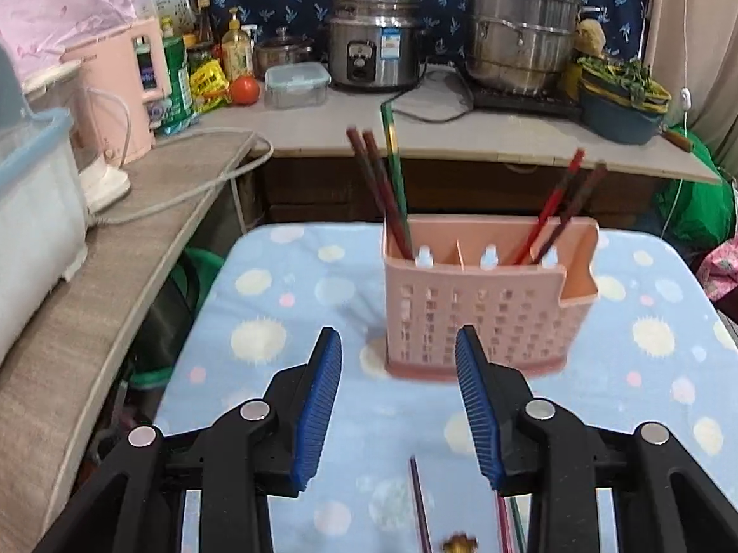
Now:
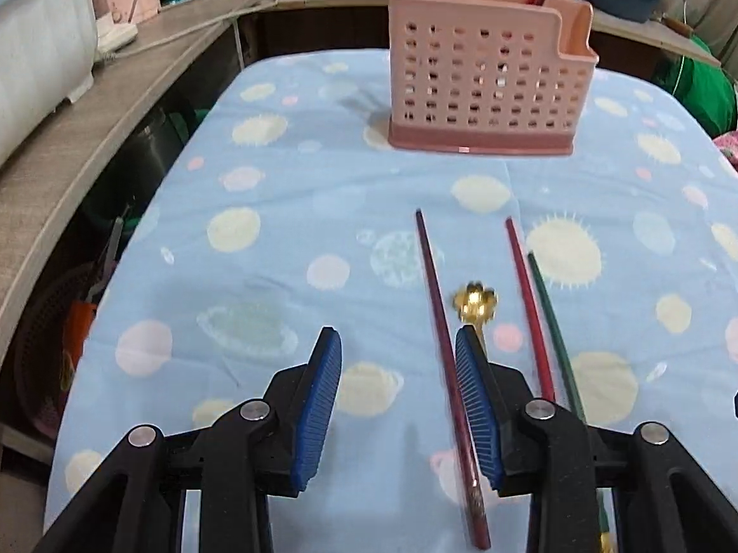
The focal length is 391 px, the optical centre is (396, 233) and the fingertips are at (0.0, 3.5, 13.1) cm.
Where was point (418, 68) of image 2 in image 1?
[415, 321]
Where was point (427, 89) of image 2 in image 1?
[423, 337]
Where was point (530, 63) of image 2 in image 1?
[529, 313]
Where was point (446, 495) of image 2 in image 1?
out of view
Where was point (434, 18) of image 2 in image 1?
[432, 282]
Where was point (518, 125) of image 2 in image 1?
[513, 358]
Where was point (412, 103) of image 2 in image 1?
[408, 346]
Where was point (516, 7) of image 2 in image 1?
[517, 272]
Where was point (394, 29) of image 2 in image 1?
[390, 287]
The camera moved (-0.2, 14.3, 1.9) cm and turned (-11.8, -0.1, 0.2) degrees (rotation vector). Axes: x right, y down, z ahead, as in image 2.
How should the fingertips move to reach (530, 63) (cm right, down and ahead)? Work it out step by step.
In image 1: (529, 313)
Lens distortion: too large to triangulate
Depth by eye ≈ 28.8 cm
Right of the camera ≈ 11.1 cm
Down from the camera ≈ -14.1 cm
From the fingertips = (right, down, depth) - fingertips = (11.1, -14.1, 28.8) - (0.0, 3.5, 13.1) = (11.1, -17.6, 15.7) cm
Between the fingers? no
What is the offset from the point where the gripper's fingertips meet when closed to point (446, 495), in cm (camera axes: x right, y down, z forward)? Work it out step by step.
In image 1: out of view, so can't triangulate
Depth by eye ≈ 17.1 cm
Right of the camera ≈ 2.6 cm
Down from the camera ≈ 13.8 cm
From the fingertips = (right, down, depth) - fingertips = (2.6, 13.8, 17.1) - (0.0, 3.5, 13.1) = (2.6, 10.3, 4.0) cm
Between the fingers? no
